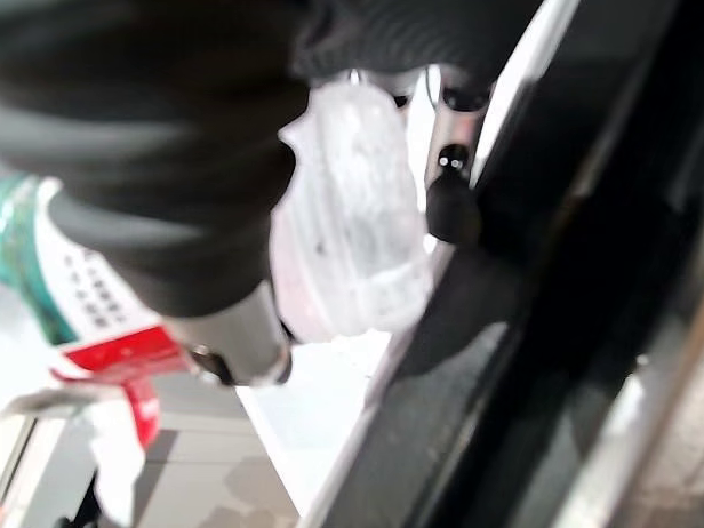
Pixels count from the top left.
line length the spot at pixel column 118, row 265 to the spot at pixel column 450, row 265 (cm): 10
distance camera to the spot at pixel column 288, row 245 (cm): 9
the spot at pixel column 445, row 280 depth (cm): 12
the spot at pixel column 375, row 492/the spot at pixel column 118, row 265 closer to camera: spot at pixel column 118, row 265
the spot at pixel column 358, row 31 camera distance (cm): 6
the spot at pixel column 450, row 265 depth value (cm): 12
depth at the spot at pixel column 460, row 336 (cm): 12
